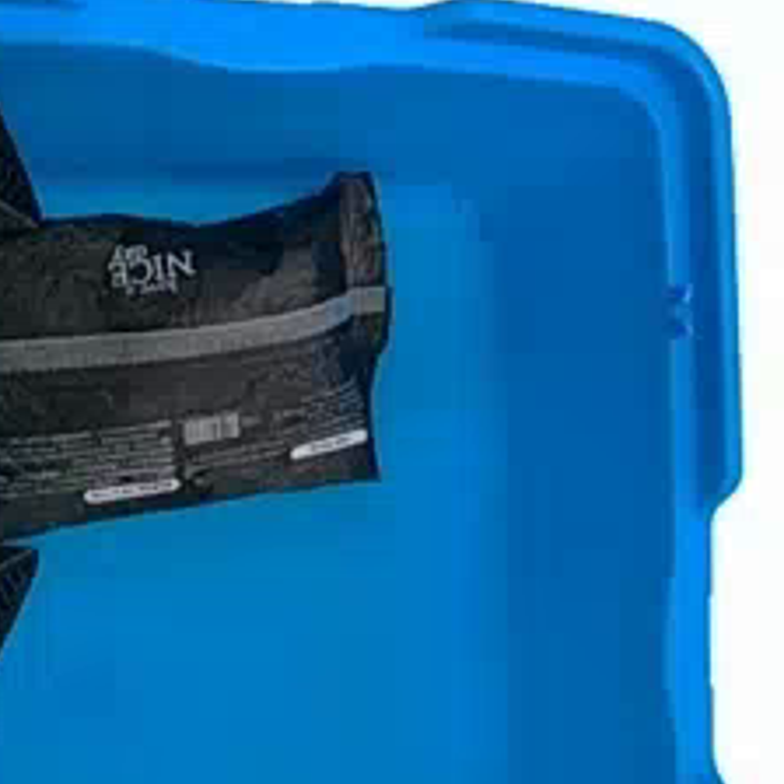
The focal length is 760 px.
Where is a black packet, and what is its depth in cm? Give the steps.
Location: (141, 383)
Endpoints: (130, 219), (154, 508)
Apparent size = √((154 - 130)² + (508 - 219)²) = 290 px
Real size ≈ 7.7 cm
Distance = focal length · real size / apparent size = 760 · 7.7 / 290 = 20.2 cm
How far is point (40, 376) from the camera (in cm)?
19.3
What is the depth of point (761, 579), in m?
0.30
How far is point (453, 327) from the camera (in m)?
0.25
